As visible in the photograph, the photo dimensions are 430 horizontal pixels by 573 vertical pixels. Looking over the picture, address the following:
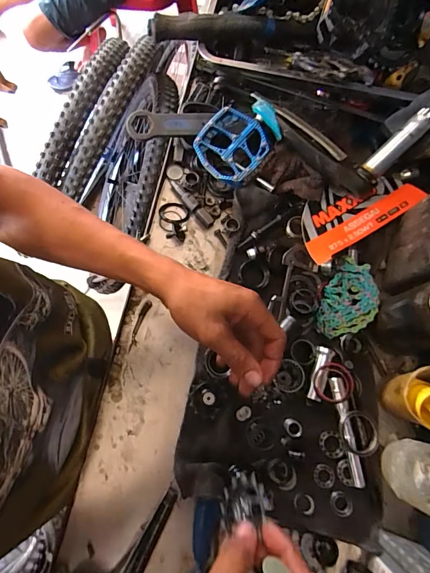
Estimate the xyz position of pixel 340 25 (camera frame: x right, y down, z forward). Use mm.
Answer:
(126, -270, 359)

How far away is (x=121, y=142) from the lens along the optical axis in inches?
44.61

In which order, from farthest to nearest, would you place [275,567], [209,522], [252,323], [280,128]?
[280,128], [209,522], [252,323], [275,567]

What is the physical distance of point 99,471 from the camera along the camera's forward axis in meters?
0.48

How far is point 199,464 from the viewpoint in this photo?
0.49m

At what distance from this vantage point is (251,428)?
0.51m

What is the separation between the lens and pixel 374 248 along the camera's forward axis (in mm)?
564

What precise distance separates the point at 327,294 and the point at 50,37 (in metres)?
1.30

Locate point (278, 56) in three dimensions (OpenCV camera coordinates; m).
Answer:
(0.095, -0.357, 0.535)

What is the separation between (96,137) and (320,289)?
23.27 inches

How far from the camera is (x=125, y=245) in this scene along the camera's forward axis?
1.161 ft

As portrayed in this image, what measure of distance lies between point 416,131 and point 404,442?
0.41 m

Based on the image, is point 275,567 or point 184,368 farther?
point 184,368

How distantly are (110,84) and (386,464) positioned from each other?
878mm

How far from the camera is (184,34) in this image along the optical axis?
0.50m

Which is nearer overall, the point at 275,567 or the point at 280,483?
the point at 275,567

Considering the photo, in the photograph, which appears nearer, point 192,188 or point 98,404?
point 98,404

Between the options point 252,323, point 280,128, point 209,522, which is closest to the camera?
point 252,323

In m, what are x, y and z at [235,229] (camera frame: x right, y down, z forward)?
(0.028, -0.092, 0.553)

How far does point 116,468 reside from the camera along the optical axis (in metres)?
0.48

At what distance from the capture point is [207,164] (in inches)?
21.44

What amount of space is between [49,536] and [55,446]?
0.87 m

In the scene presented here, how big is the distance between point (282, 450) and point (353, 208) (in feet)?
1.17
